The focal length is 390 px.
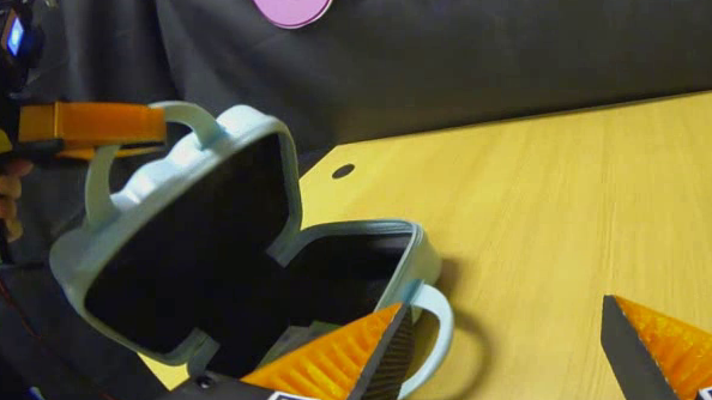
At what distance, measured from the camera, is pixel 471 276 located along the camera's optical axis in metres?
0.422

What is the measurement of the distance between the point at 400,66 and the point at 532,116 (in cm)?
28.7

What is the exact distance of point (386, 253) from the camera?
18.62 inches

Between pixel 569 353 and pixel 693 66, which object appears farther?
pixel 693 66

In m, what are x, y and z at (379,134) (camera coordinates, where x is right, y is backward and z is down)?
(0.051, -0.869, -0.167)

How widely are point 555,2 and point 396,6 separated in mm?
295

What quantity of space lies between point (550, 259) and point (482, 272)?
0.080 meters

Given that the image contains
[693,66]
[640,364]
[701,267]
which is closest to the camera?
[640,364]

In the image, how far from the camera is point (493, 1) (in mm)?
544

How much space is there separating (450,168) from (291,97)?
47.5cm

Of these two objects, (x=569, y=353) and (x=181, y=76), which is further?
(x=181, y=76)

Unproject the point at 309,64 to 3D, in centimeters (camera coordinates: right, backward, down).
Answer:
(-12.0, -81.9, -33.3)

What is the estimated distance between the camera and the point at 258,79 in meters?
0.929

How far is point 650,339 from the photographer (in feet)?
0.293

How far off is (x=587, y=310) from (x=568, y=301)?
0.025 metres

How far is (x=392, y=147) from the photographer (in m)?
0.830

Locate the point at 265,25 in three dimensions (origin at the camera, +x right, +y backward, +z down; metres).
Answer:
(-0.244, -0.805, -0.433)

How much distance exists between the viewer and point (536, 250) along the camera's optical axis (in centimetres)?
40.0

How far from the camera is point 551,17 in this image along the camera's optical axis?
1.678 feet

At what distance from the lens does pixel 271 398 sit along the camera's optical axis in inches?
3.50

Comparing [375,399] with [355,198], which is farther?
[355,198]

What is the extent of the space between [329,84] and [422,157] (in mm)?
297

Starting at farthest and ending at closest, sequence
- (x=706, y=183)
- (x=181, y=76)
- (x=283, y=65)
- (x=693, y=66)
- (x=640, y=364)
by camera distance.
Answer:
(x=181, y=76)
(x=283, y=65)
(x=693, y=66)
(x=706, y=183)
(x=640, y=364)
